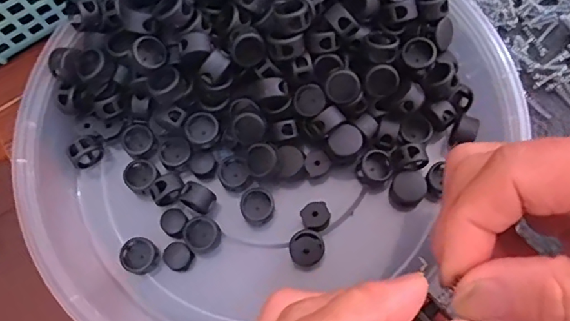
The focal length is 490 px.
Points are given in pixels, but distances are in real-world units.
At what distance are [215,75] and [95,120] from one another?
77 mm

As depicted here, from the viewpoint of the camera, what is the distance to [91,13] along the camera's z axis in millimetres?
242

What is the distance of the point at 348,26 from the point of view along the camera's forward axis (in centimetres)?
23.4

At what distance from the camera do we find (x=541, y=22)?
0.927 feet

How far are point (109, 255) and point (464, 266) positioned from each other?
0.564 ft

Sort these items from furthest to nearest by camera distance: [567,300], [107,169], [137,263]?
[107,169] → [137,263] → [567,300]

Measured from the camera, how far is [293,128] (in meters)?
0.25

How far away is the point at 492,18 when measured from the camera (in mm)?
281

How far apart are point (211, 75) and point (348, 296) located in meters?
0.13

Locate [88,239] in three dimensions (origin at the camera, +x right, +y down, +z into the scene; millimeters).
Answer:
(-99, 40, 246)

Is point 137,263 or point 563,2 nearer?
point 137,263

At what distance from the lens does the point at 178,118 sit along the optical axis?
0.24m

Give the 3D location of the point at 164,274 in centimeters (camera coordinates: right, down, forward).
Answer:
(-6.1, 5.8, 24.6)

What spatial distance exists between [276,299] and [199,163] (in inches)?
4.24

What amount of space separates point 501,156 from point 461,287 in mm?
43

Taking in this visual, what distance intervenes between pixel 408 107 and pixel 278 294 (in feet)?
0.40

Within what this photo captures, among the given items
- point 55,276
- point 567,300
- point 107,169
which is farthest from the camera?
point 107,169

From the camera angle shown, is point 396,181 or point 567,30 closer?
point 396,181

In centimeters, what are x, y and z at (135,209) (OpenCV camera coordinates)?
(-8.1, 2.7, 26.4)

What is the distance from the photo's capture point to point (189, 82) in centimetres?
24.4

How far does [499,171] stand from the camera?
15.0 centimetres

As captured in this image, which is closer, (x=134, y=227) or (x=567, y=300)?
(x=567, y=300)

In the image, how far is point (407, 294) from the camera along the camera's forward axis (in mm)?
148
